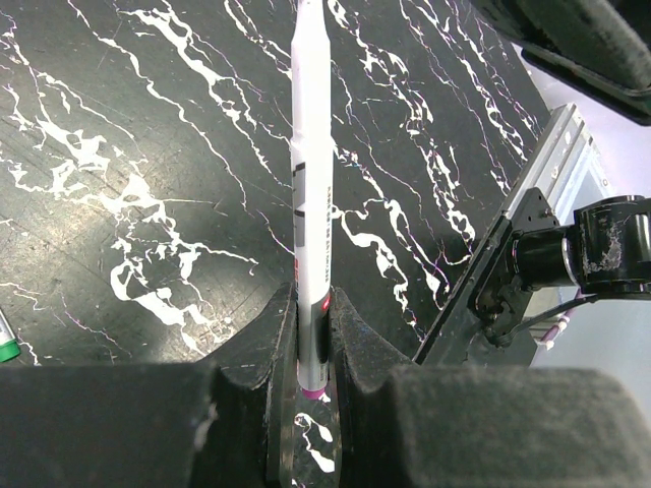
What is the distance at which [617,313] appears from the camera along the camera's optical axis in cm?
57.0

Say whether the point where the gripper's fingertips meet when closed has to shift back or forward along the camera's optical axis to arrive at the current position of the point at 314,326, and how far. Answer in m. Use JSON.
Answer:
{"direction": "back", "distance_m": 0.030}

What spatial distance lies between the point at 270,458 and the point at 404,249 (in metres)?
0.297

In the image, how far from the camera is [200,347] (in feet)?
0.802

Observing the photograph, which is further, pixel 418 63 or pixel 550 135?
pixel 550 135

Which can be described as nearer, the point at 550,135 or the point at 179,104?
the point at 179,104

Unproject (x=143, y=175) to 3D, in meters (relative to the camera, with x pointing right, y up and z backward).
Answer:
(-0.106, 0.043, -0.241)

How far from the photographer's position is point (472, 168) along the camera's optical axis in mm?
423

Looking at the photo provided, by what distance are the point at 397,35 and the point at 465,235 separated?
208mm

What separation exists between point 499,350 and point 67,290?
1.253 ft

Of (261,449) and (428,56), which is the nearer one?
(261,449)

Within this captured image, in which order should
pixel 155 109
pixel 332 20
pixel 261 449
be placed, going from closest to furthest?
1. pixel 261 449
2. pixel 155 109
3. pixel 332 20

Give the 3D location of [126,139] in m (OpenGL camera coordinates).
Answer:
(-0.115, 0.064, -0.238)

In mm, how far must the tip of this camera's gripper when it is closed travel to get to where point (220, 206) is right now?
139

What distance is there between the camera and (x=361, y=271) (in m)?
0.321

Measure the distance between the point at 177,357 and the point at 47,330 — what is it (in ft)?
0.225

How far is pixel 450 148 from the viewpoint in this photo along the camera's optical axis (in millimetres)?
407

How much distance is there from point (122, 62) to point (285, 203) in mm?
136

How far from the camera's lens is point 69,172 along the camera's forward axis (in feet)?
0.719

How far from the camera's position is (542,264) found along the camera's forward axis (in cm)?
39.5

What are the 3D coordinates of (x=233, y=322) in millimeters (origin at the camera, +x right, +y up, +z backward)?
(-55, -49, -258)

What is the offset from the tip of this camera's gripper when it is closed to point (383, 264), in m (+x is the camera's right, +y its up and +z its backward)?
(0.057, 0.004, -0.186)

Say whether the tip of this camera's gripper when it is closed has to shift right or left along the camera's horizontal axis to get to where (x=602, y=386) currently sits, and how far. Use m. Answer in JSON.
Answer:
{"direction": "right", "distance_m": 0.026}

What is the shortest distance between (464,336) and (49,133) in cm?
36.1

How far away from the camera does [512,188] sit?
460 mm

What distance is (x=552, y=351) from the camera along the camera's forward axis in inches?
18.09

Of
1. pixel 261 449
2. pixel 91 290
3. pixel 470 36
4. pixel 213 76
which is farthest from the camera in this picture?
pixel 470 36
